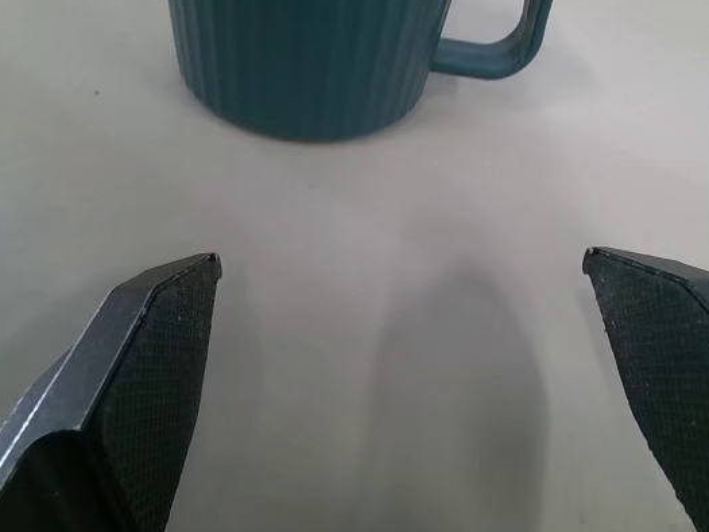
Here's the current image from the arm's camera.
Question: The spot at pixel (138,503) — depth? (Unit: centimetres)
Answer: about 6.5 centimetres

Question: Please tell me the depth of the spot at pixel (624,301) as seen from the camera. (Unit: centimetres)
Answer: about 9.1 centimetres

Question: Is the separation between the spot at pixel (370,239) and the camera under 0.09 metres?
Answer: no

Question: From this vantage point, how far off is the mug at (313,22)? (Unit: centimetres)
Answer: about 11.2 centimetres

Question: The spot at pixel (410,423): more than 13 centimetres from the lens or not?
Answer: no

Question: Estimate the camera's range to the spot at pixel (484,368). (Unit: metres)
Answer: about 0.109 metres

